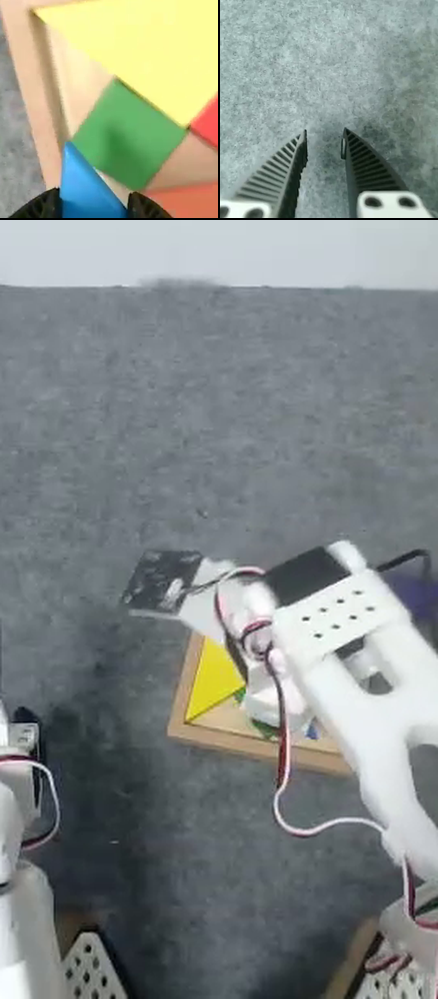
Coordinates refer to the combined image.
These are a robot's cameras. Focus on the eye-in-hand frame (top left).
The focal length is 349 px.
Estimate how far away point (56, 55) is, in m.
0.135
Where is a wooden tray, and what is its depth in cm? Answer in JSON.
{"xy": [24, 64], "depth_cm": 12.9}
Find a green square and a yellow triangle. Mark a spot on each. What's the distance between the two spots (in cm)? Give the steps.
Green square: at (125, 136), depth ≈ 14.4 cm
Yellow triangle: at (179, 41), depth ≈ 12.8 cm
Offset across the image ≈ 3.9 cm
Depth offset = 14.4 − 12.8 = 1.6 cm
Straight-line distance = √(offset across the image² + depth offset²) = √(3.9² + 1.6²) = 4.2 cm
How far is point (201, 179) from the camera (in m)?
0.153
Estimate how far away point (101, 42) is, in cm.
13.0
